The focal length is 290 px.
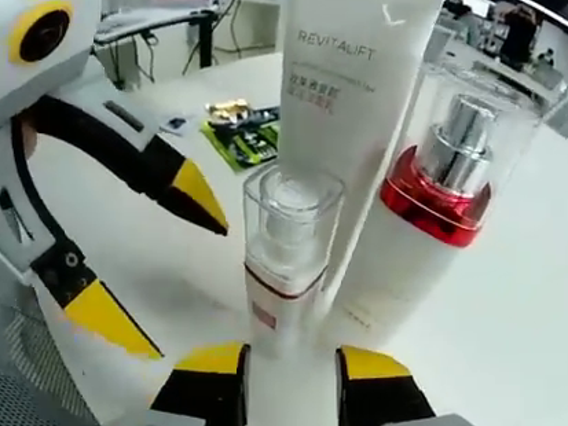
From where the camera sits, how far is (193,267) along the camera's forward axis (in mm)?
209

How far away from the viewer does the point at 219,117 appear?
38.0 centimetres

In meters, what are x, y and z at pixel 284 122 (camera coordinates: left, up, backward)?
(0.000, 0.038, -0.120)

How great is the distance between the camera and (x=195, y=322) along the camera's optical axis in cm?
17.8

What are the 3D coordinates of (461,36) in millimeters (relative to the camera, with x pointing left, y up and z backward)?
(-1961, 2002, -2369)

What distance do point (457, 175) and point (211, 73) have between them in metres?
0.565

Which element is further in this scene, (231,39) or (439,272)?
(231,39)

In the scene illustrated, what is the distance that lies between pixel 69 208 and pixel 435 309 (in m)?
0.349

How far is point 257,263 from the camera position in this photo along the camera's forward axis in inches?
4.19

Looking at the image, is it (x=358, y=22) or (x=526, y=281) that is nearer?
(x=358, y=22)

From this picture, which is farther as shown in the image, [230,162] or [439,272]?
[230,162]

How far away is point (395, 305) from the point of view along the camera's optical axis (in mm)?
112

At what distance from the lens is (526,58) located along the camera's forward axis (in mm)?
2078

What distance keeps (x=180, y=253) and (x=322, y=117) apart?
0.162 metres

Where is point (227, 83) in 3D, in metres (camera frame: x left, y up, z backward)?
(0.105, 0.236, -0.486)

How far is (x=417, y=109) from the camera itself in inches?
3.23

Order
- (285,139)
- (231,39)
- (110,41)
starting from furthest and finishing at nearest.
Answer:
(231,39) > (110,41) > (285,139)

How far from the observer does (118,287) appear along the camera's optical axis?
0.188 meters

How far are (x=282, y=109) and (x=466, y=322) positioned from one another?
20.5 centimetres

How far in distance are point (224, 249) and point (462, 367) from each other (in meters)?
0.202

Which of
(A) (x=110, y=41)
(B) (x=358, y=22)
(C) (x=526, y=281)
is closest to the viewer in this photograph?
(B) (x=358, y=22)

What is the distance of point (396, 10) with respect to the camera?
2.64 inches

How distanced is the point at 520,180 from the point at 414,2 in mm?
445
